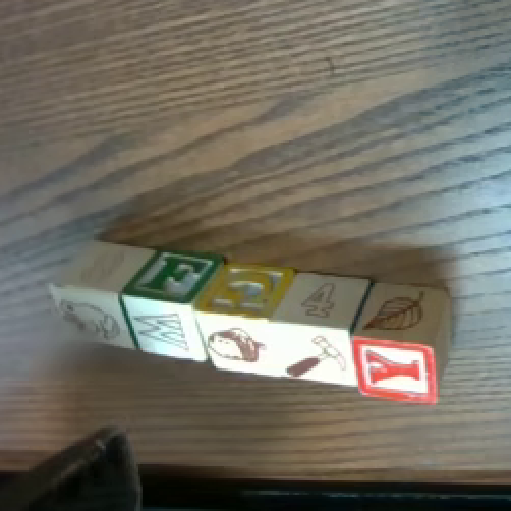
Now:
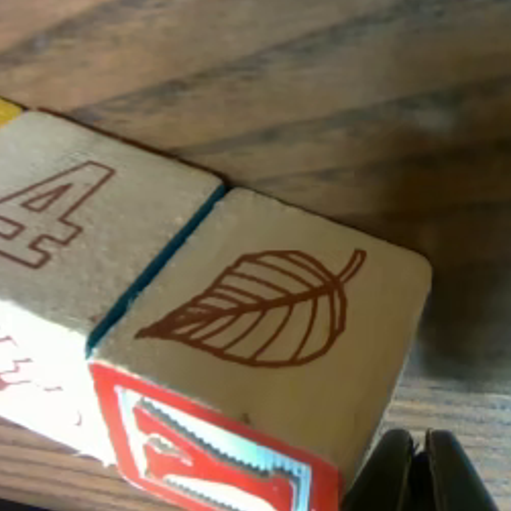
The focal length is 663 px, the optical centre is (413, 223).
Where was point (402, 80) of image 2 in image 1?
[356, 256]
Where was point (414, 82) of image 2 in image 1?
[359, 256]
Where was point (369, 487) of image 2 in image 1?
on the gripper
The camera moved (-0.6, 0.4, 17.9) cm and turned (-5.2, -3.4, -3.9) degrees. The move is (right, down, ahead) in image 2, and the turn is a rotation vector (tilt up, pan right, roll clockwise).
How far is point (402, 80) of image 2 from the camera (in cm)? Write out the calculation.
Match in image 1: (356, 256)
Lens distortion: small
With the camera's turn undone = (356, 256) rotated by (5.2, 3.4, 3.9) degrees = (395, 193)
Parallax in y = 193 - 80 = 113 px
Pixels from centre = 193 - 223 = -30 px
Depth = (focal length * move down - pixels from centre * move ahead) / parallax = (663 * 0.4 - (-30) * 17.9) / 113 = (265.2 - (-537)) / 113 = 802.2 / 113 = 7.1 cm
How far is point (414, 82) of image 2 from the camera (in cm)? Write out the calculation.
Match in image 1: (359, 256)
Lens distortion: small
With the camera's turn undone = (359, 256) rotated by (5.2, 3.4, 3.9) degrees = (398, 193)
Parallax in y = 193 - 82 = 111 px
Pixels from centre = 193 - 223 = -30 px
Depth = (focal length * move down - pixels from centre * move ahead) / parallax = (663 * 0.4 - (-30) * 17.9) / 111 = (265.2 - (-537)) / 111 = 802.2 / 111 = 7.2 cm
